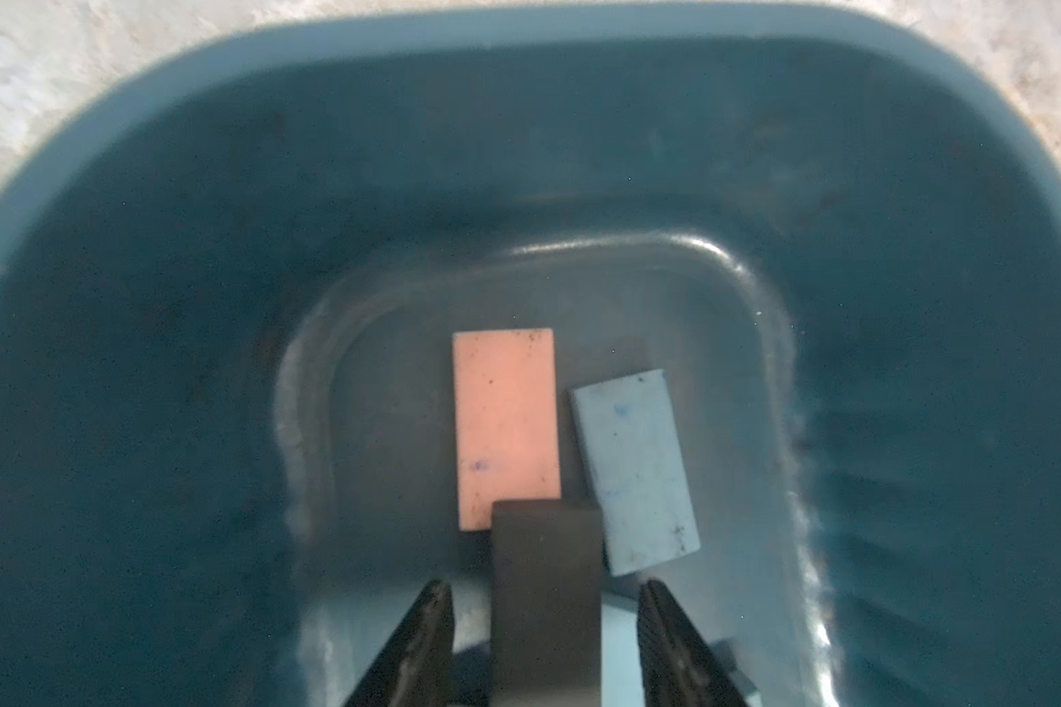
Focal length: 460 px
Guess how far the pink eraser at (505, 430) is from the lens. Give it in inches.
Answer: Looks like 4.3 in.
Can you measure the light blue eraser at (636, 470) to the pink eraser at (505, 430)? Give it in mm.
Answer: My estimate is 34 mm.
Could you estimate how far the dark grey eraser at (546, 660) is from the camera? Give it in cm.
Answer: I'd estimate 10.0 cm.
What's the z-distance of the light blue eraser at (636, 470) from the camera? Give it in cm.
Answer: Depth: 11.5 cm.
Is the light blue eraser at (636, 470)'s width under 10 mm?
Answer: No
